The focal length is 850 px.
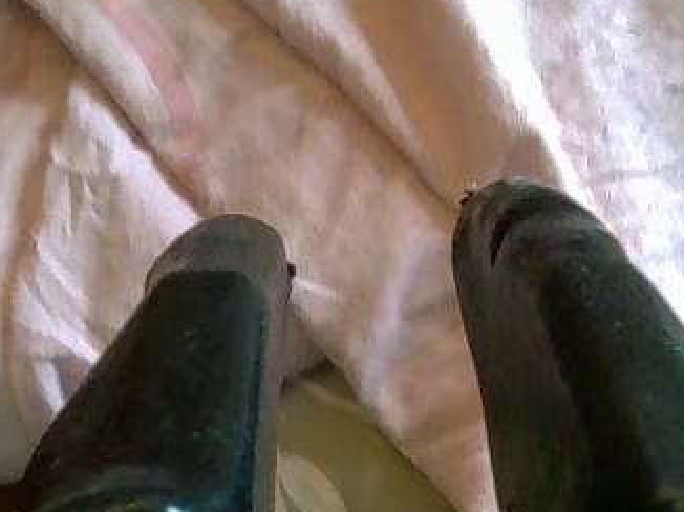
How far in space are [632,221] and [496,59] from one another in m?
0.06

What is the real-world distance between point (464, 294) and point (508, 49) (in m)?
0.14

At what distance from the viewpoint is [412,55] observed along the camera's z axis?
0.24 meters

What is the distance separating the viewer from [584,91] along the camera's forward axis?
0.23 metres

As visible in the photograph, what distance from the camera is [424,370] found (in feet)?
0.72

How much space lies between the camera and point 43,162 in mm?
262

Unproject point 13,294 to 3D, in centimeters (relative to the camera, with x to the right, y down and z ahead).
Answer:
(-9.6, 1.2, 24.6)

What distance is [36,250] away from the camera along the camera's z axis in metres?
0.25

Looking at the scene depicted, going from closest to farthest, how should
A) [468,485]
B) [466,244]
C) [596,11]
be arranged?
1. [466,244]
2. [468,485]
3. [596,11]

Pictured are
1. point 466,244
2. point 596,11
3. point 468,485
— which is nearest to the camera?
point 466,244

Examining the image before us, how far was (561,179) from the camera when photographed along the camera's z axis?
0.711 ft

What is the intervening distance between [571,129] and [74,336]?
151 millimetres

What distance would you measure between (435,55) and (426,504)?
124mm

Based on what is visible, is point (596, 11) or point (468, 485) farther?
point (596, 11)

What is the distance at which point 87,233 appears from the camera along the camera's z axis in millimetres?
248

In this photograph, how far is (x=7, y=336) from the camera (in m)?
0.24

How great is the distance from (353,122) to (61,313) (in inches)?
3.95

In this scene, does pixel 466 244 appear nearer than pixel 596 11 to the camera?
Yes

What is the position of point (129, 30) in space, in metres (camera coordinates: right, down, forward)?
(-0.066, -0.069, 0.270)

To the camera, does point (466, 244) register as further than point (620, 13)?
No

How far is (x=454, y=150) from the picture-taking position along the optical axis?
0.754ft

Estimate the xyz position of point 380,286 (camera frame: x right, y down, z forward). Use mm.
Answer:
(10, 9, 228)

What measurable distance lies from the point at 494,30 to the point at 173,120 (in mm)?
97
